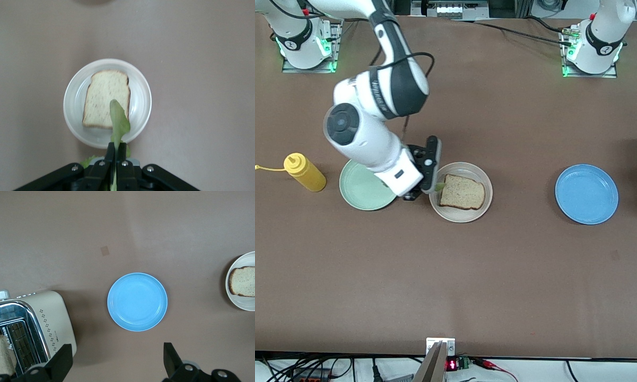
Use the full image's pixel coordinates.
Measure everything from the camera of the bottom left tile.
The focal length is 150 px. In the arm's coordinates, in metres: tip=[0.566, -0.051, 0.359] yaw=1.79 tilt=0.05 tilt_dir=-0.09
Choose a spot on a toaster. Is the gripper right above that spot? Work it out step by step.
Toaster: at (44, 322)
Where the gripper would land: (127, 292)
Error right in the image ~ -0.204 m
Error up in the image ~ -0.049 m
Image right, in the arm's axes = (cos(yaw), sin(yaw)) = (cos(1.79), sin(1.79)) = (-0.217, 0.976)
Image up, in the arm's axes = (-sin(yaw), cos(yaw)) = (-0.976, -0.217)
Move = error right * image right + error up * image up = -0.204 * (-0.217, 0.976) + (-0.049) * (-0.976, -0.217) = (0.092, -0.188) m
New position = tip + move = (0.566, -0.051) + (0.092, -0.188) = (0.658, -0.239) m
Length of the move = sqrt(0.092**2 + (-0.188)**2) = 0.209 m
Lined up (within 0.02 m)? 0.209 >= 0.02, so no
